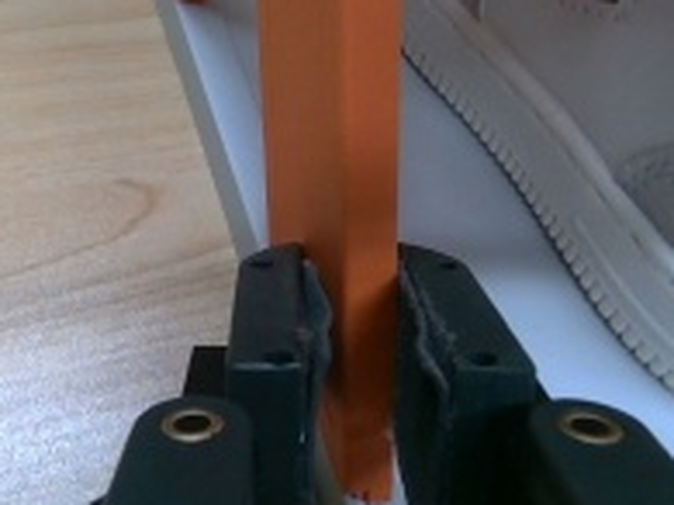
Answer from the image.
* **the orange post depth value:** 0.074m
